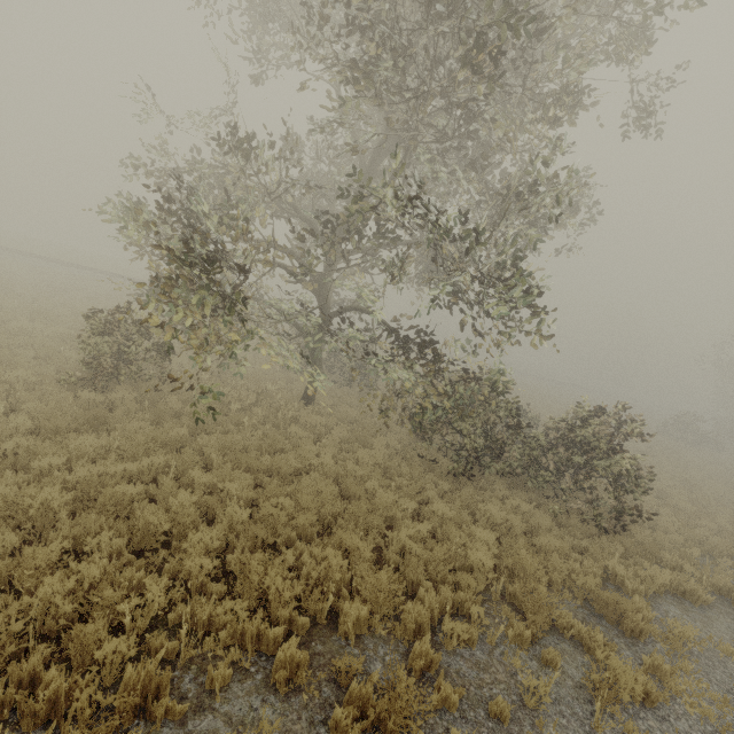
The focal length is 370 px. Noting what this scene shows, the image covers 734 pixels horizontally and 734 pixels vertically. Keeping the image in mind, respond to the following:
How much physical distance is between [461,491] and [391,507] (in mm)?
2728

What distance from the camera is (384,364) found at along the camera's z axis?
9891 mm

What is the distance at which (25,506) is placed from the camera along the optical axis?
17.8 ft

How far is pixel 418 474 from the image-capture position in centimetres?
1046

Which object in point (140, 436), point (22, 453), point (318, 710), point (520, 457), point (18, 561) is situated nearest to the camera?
point (318, 710)

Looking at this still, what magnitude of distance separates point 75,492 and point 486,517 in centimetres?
881

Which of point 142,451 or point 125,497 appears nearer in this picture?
point 125,497

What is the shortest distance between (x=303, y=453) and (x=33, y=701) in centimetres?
639

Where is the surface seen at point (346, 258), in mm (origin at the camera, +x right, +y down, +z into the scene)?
(-512, -2766, 9367)

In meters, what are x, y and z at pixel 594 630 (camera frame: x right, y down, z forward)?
(3.89, 4.50, 6.27)

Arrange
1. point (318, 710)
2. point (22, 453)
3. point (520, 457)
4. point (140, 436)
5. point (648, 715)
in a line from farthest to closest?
point (520, 457)
point (140, 436)
point (22, 453)
point (648, 715)
point (318, 710)

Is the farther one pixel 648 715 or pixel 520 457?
pixel 520 457

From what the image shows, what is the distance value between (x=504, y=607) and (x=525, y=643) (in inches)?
32.7

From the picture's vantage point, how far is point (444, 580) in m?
6.89

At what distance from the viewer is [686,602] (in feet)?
27.8

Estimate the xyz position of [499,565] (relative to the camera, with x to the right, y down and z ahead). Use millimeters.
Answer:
(2849, 4280, 7895)

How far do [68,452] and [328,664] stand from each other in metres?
6.22

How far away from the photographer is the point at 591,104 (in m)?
9.66

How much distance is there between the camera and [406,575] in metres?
6.60

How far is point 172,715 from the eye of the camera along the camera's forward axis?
375cm

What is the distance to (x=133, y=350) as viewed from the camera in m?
10.1
